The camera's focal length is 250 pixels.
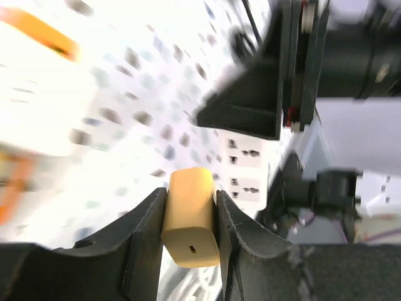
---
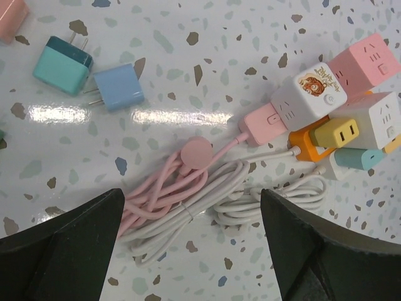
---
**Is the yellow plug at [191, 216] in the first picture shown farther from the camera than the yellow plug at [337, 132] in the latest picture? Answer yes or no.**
No

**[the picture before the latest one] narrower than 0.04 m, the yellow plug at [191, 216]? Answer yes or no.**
Yes

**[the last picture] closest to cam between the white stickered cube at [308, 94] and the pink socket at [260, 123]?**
The white stickered cube

